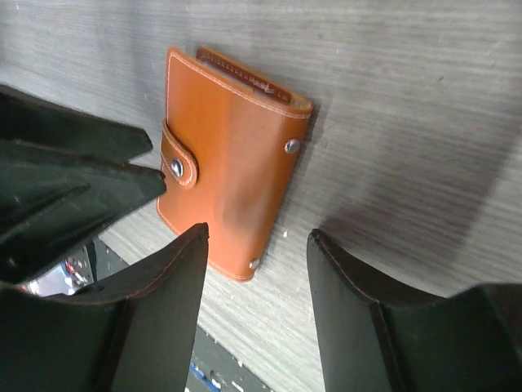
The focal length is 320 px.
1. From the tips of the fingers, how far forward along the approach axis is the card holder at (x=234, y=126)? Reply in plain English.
About 2.6 cm along the axis.
